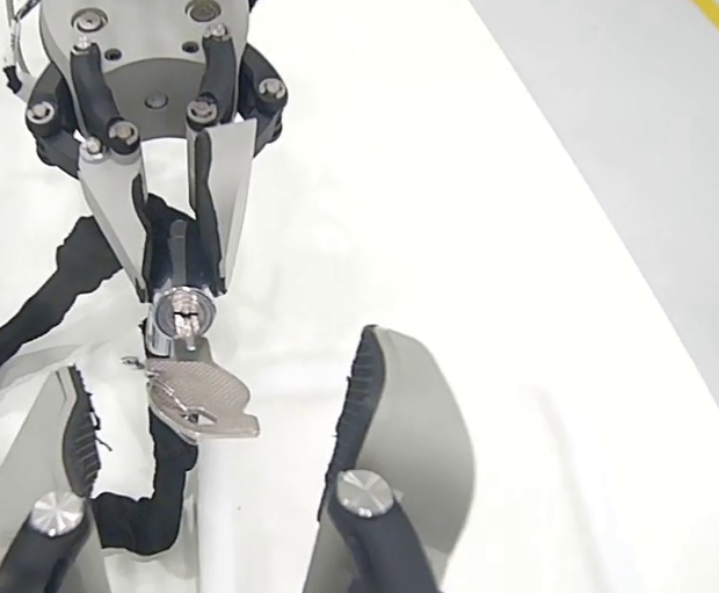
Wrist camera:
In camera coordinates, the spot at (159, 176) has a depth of 37.8 cm.
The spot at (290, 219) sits 38.6 cm from the camera.
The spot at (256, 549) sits 24.3 cm from the camera.
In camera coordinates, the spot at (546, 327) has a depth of 39.1 cm.
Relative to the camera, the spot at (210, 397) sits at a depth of 13.4 cm.
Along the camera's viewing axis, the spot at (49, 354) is 29.7 cm out.
